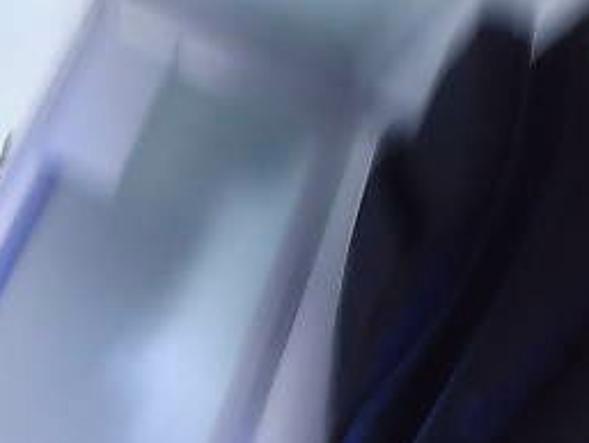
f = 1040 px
[request] Tell me how far into the scene the backpack at pixel <514, 313> sits, measured from the camera.
[reply] ~52.9 centimeters
[request] What's the depth to the spot at <79, 356>?
[reply] ~92.3 centimeters
[request] Which of the spot at <551, 290> and the spot at <413, 24> is the camera farther from?
[reply] The spot at <413, 24>
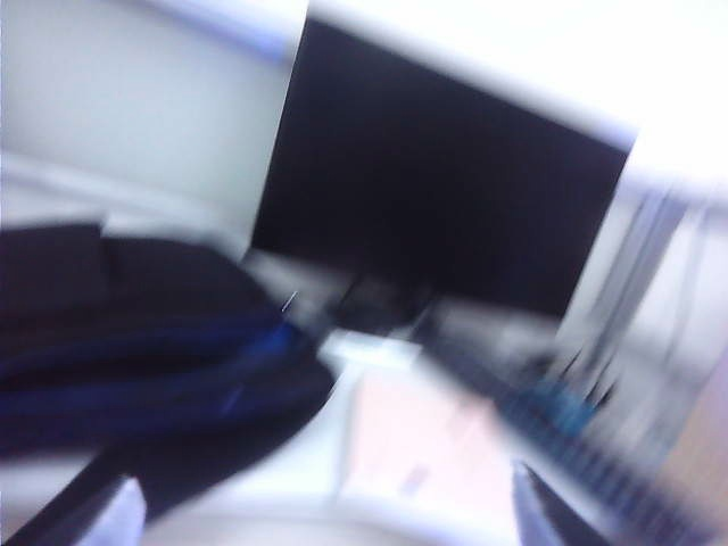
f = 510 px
[request] Tell me how far into the scene the book at pixel <421, 445> sits, measured from the camera.
[reply] ~51.3 centimeters
[request] What's the depth to the spot at <327, 481>?
[reply] ~43.7 centimeters
[request] Which of the spot at <477, 199> and the spot at <294, 387> is the camera farther from?
[reply] The spot at <477, 199>
